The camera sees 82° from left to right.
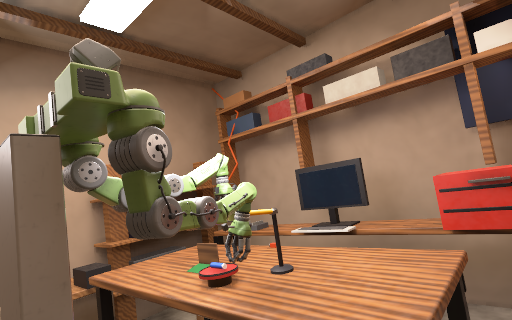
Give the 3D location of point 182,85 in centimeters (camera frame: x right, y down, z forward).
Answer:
(-106.3, -107.7, 426.1)

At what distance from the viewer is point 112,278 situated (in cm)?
173.4

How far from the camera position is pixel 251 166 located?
423.7 centimetres

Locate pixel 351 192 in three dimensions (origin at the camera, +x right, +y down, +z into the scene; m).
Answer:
(0.769, 0.262, 2.373)

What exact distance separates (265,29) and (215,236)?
2282 mm

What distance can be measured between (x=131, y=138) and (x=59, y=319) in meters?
0.406

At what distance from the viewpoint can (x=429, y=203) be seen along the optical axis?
9.035ft

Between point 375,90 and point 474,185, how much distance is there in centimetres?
129.9

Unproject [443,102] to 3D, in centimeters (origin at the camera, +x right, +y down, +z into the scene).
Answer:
(169.4, -52.0, 266.3)

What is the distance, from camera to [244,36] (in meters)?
3.395

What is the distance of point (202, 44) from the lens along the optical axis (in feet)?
11.274

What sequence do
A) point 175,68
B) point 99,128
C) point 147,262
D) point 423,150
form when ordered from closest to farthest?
point 99,128
point 147,262
point 423,150
point 175,68

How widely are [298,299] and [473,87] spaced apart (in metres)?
2.164

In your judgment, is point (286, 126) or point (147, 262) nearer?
point (147, 262)

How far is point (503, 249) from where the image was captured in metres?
2.408

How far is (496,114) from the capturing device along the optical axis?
93.27 inches

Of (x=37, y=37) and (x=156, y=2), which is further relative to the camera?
(x=37, y=37)

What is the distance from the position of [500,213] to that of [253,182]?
2973 mm

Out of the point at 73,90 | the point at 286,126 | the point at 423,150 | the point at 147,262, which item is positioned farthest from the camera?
the point at 286,126

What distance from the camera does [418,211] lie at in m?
2.817

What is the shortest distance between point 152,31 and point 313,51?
1.823 meters

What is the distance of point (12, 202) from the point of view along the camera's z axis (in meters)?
0.602

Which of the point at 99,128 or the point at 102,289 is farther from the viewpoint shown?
the point at 102,289
